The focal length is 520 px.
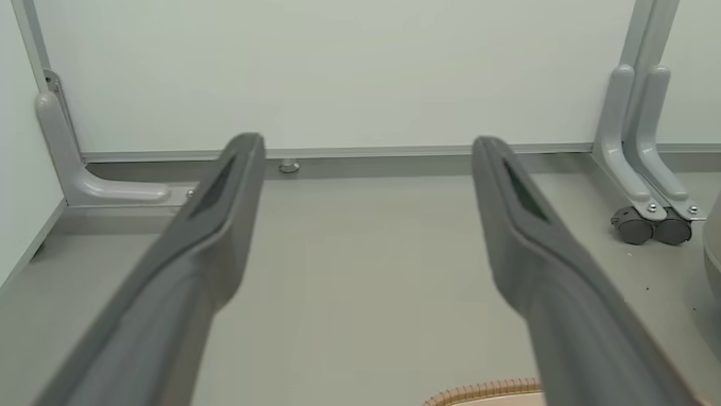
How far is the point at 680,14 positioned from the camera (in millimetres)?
817

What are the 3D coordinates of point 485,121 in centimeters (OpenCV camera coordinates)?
(22.4, -14.5, 91.3)

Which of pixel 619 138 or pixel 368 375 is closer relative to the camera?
pixel 368 375

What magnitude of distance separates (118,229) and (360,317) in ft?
1.417

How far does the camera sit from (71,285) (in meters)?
0.775

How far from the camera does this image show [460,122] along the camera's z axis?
0.914 meters

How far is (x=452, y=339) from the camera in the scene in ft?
2.353

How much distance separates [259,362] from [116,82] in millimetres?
494

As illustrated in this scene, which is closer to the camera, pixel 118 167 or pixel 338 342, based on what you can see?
pixel 338 342

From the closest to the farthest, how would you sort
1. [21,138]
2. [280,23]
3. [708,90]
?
[21,138] < [280,23] < [708,90]

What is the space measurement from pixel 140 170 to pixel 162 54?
0.811 feet

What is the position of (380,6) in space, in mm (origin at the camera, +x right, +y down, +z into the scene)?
(33, -305, 774)

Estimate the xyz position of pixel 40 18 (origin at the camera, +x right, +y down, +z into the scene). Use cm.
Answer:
(-48.5, -27.7, 73.8)

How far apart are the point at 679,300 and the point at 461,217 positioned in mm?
336

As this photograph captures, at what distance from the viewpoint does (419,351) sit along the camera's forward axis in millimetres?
701

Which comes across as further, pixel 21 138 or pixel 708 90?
pixel 708 90

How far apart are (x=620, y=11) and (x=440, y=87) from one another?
317mm

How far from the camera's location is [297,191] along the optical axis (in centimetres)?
95.9

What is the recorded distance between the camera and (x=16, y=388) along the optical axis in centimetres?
64.9

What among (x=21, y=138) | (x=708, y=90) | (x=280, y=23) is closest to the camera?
(x=21, y=138)

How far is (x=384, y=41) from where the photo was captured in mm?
810

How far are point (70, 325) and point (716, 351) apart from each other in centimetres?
85.8

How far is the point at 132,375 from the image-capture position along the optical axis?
2.53 inches
